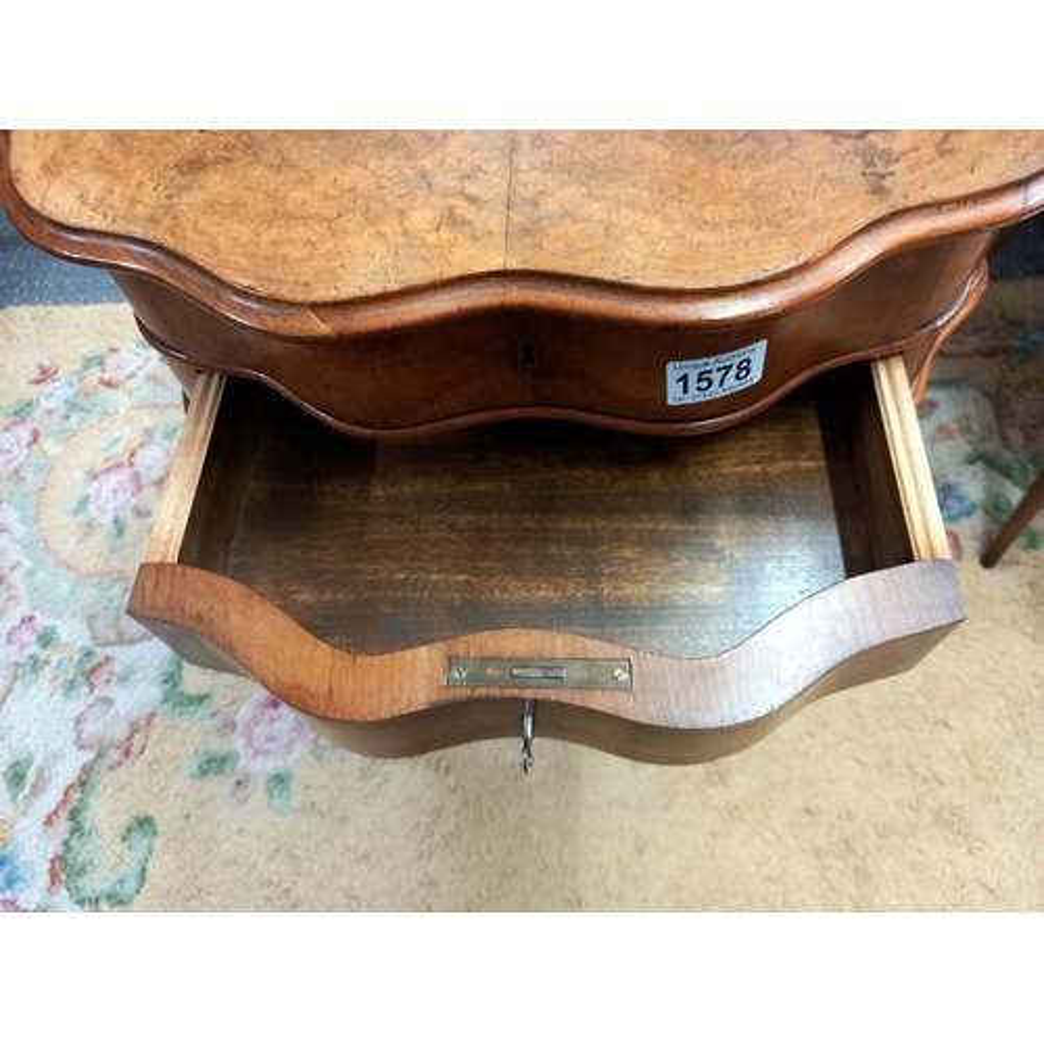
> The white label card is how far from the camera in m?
0.611 metres
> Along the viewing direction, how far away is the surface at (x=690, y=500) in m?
0.720 metres
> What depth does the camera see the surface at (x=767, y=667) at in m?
0.577 metres
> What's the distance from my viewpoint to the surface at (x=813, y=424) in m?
0.729 metres
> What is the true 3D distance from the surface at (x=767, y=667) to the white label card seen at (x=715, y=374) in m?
0.146 metres
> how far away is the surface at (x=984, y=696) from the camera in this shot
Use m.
0.844 metres
